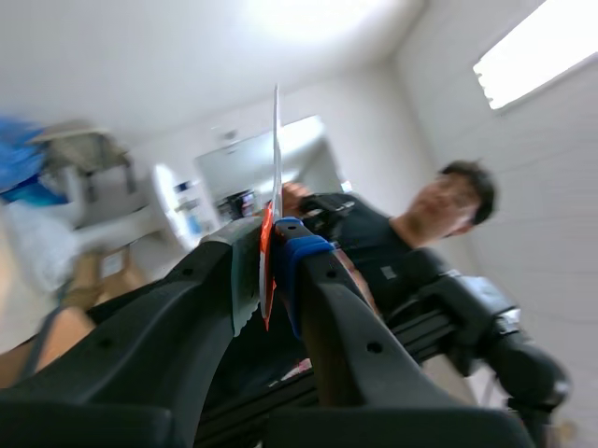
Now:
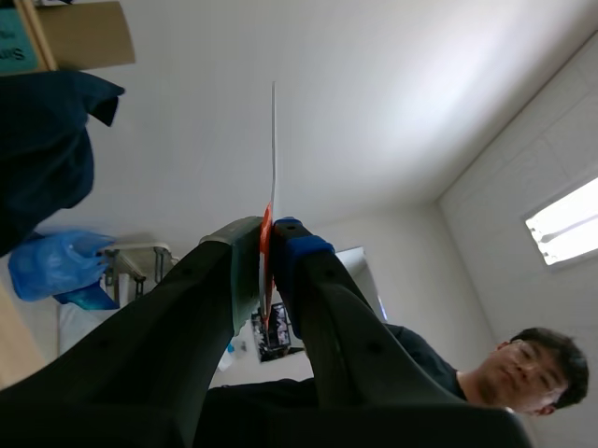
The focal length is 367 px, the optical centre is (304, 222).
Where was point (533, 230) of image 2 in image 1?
[479, 75]
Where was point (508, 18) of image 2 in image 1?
out of view
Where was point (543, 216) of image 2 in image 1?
[488, 58]
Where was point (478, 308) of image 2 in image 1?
[431, 166]
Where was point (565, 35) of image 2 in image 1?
out of view
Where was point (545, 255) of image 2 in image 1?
[490, 100]
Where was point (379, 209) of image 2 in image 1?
[330, 73]
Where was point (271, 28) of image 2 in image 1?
out of view
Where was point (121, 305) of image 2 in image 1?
[73, 199]
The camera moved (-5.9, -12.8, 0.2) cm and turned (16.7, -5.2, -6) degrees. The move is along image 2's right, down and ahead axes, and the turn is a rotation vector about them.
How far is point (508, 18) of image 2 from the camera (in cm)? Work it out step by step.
Same point in image 1: out of view, so can't triangulate
Estimated depth ≈ 114.0 cm
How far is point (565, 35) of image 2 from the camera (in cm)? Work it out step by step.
Same point in image 1: out of view, so can't triangulate
Estimated depth ≈ 126.0 cm
